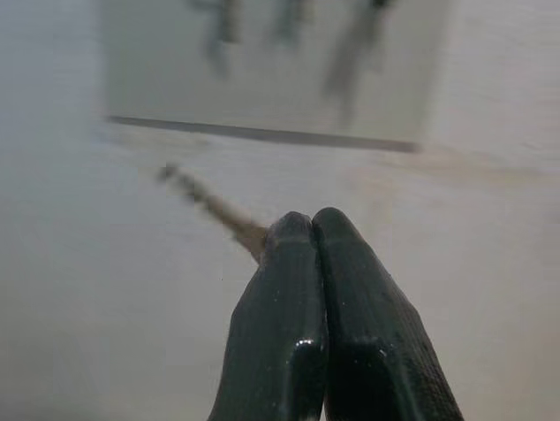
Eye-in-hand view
Question: How far does the camera sit from the spot at pixel (459, 23)?
Answer: The camera is 29.8 centimeters from the spot at pixel (459, 23).

Question: How much distance separates the camera from the spot at pixel (284, 118)?
Answer: Close to 34.0 centimeters.

Question: Depth of the spot at pixel (541, 218) from the viewer?
Answer: It's 36.9 centimeters away.

Question: Estimate how far from the lens the spot at pixel (101, 165) is.
Answer: About 37.8 centimeters from the camera.

Question: Measure how far the spot at pixel (101, 165) and the spot at pixel (253, 158) are from each other.
Answer: My estimate is 16.4 centimeters.

Question: Can you tell me whether the spot at pixel (432, 56) or the spot at pixel (549, 196) is closer to the camera?
Answer: I'd say the spot at pixel (432, 56).

Question: What's the z-distance of the spot at pixel (253, 158) from the camera?
Answer: Somewhere near 36.1 centimeters.

Question: Can you measure the spot at pixel (432, 56) to the spot at pixel (459, 23)?
Answer: Close to 3.2 centimeters.

